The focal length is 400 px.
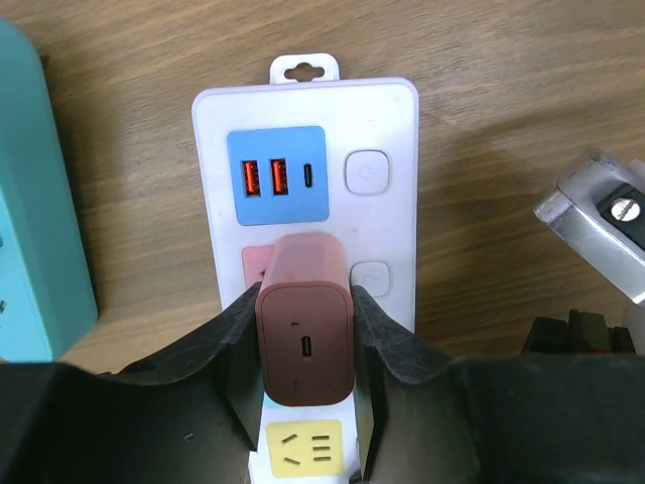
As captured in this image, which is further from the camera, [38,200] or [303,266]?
[38,200]

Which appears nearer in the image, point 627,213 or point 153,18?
point 627,213

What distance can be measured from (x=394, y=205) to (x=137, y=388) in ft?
0.382

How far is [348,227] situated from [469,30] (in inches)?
3.66

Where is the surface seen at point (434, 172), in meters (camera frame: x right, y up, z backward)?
(0.048, 0.033, -0.174)

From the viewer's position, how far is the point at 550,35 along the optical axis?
0.156m

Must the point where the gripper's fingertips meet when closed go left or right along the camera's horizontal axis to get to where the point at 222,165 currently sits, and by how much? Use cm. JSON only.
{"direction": "left", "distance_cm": 3.1}

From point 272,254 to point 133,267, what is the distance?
3.44 inches

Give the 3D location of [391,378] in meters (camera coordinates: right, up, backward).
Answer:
(0.010, -0.021, -0.062)

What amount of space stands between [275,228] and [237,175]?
0.024 metres

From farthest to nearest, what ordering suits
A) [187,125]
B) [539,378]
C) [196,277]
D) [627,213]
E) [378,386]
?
[196,277] → [187,125] → [627,213] → [378,386] → [539,378]

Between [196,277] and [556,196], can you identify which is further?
[196,277]

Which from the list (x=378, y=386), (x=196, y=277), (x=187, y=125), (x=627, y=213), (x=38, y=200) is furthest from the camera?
(x=196, y=277)

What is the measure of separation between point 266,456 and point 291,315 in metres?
0.109

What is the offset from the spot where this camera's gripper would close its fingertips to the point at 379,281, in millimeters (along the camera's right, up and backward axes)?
(27, 3, -7)

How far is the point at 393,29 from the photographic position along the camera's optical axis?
15.5cm

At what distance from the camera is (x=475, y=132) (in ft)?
0.552

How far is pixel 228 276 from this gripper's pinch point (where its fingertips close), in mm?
33

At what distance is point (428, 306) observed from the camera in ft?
0.636

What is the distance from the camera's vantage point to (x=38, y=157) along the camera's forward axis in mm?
142

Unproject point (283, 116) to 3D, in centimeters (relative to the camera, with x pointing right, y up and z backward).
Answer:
(-1.4, 4.5, -13.5)

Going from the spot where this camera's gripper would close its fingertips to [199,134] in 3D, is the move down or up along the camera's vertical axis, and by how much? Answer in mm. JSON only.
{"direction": "up", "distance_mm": 56}

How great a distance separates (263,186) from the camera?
0.465 ft

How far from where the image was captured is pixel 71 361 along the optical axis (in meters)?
0.203

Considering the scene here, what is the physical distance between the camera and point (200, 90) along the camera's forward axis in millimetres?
162

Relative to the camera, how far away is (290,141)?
0.137 m
